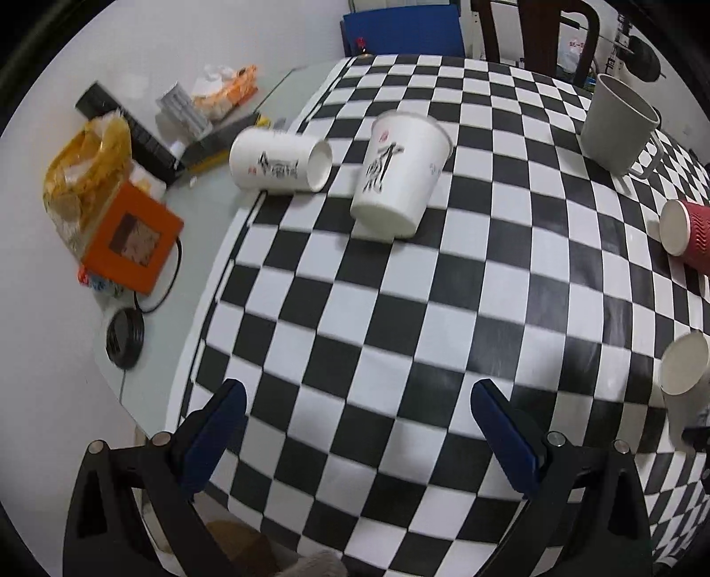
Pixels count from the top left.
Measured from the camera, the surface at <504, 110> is 240 mm away.
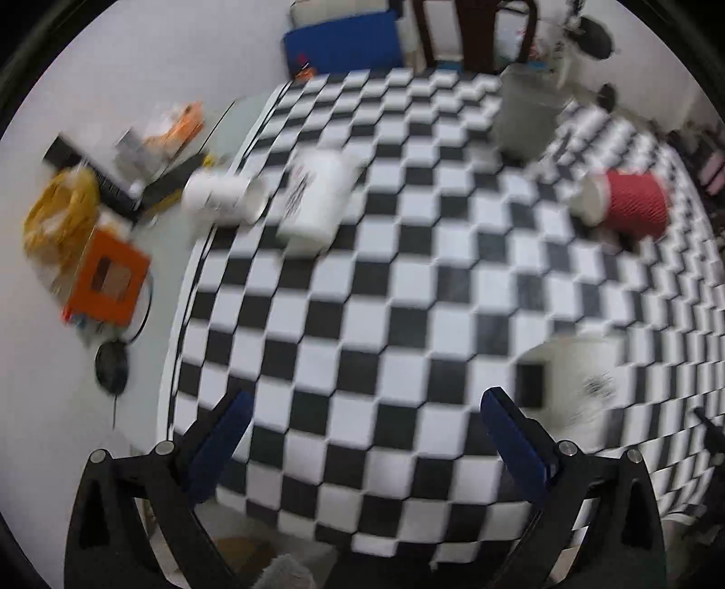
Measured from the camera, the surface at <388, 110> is 331 mm away.
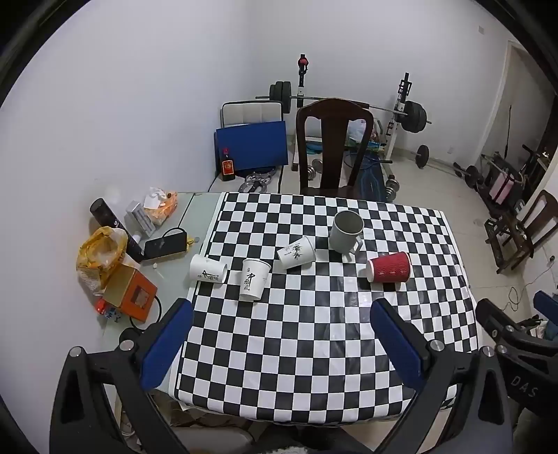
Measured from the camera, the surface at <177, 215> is 708 mm away.
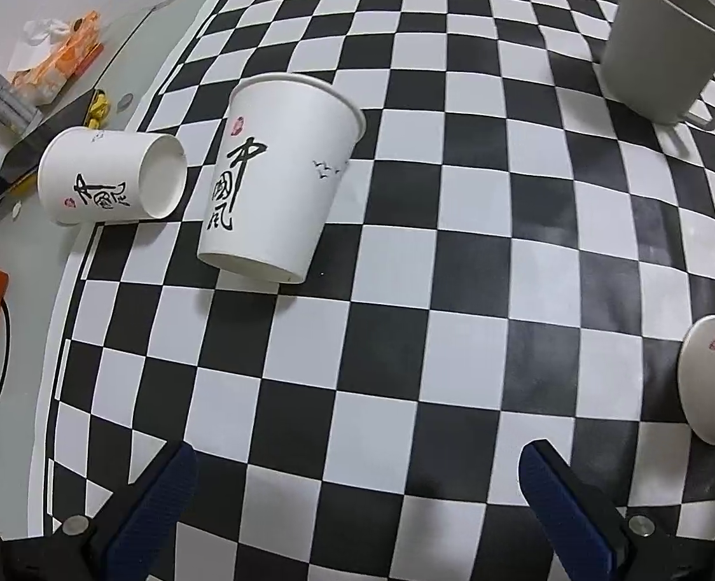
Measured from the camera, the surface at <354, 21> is 272 mm away.
